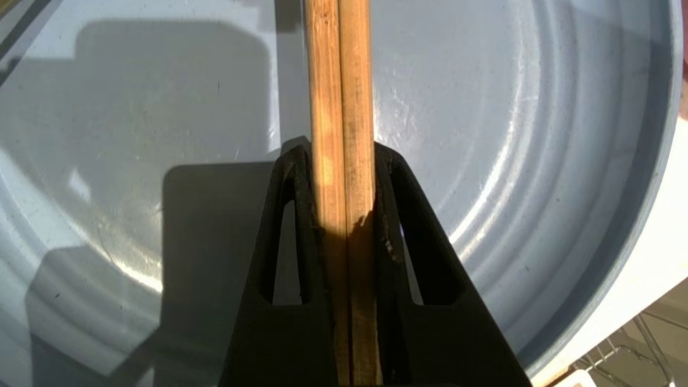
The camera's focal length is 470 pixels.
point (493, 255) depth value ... 14 centimeters
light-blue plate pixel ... (488, 135)
